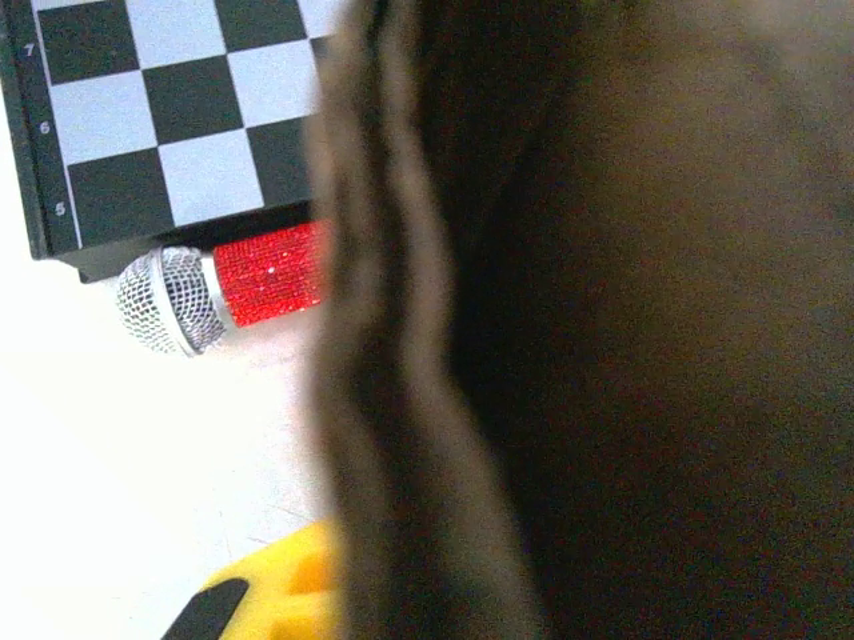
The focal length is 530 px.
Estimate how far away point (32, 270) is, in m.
0.260
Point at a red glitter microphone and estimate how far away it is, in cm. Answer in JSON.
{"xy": [182, 296], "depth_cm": 21.7}
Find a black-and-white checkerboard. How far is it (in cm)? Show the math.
Location: (182, 99)
Endpoints: (28, 126), (302, 126)
Size in the image = 302 - 28 = 274 px
True size ≈ 12.0 cm
Distance = focal length · true size / size in the image = 530 · 12.0 / 274 = 23.2 cm
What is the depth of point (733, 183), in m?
0.234
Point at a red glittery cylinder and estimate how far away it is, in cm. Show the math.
Location: (268, 274)
Endpoints: (268, 233), (288, 312)
Size in the image = √((288 - 268)² + (312 - 233)²) = 81 px
True size ≈ 3.7 cm
Distance = focal length · true size / size in the image = 530 · 3.7 / 81 = 24.2 cm
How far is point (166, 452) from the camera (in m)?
0.251
